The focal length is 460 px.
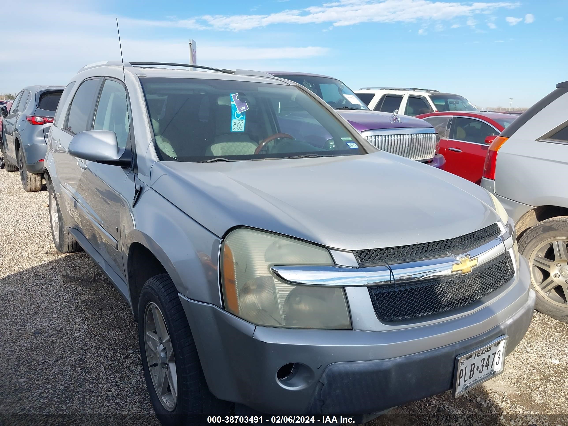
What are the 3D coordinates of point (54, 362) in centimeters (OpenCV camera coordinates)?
(-144, 94, 289)

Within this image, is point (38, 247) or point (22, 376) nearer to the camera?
point (22, 376)

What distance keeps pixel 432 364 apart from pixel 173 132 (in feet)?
5.91

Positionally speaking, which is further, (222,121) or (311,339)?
(222,121)

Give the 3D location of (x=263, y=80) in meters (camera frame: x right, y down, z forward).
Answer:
(-0.16, -1.01, 3.52)

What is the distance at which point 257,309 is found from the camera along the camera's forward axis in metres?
1.67

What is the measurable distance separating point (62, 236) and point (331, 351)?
382cm

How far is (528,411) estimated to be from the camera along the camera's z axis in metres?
2.46

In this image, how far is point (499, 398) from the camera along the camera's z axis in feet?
8.43

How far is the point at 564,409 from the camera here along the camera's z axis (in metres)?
2.48

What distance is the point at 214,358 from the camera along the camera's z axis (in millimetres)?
1782

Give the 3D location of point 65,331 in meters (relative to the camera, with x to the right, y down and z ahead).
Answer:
(-1.56, 0.84, 3.30)

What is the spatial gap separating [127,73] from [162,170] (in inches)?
41.9

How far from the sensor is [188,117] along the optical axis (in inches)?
109

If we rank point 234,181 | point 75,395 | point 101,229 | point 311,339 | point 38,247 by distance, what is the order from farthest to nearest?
point 38,247, point 101,229, point 75,395, point 234,181, point 311,339

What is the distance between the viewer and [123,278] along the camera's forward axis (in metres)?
2.79

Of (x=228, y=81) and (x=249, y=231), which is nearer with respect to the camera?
(x=249, y=231)

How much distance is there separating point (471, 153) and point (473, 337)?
214 inches

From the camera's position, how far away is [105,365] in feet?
9.37

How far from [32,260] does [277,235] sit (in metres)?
3.93

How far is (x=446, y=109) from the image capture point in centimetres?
1064

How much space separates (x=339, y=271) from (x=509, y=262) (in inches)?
39.3

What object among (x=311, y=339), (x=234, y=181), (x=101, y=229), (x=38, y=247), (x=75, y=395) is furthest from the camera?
(x=38, y=247)
